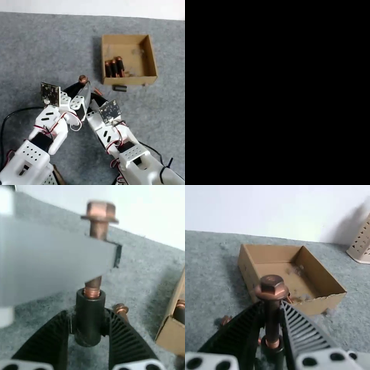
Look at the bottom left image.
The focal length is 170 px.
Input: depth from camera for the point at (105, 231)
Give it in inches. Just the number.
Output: 4
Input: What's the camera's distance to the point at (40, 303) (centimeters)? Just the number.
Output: 23
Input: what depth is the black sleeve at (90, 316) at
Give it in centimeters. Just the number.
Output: 11
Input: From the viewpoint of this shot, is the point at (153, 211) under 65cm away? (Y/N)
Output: Y.
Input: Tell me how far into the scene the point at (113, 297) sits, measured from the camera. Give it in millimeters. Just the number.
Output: 254
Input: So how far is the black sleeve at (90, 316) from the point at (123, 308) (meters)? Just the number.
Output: 0.12
